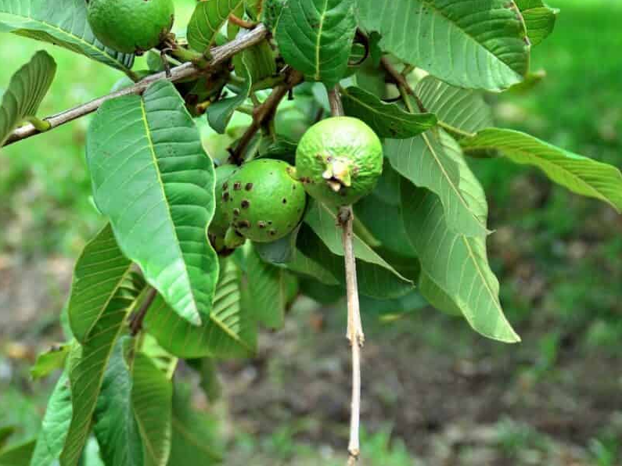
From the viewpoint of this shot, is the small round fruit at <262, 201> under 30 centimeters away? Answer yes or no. No.
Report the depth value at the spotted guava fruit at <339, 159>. 67.0 centimeters or so.
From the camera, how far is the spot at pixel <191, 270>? 64.1 centimeters from the camera.
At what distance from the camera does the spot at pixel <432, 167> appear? Around 74.2 centimeters.
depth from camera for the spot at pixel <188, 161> I'd estimate 67.0 centimeters.
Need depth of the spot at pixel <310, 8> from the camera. About 68.5 centimeters from the camera.
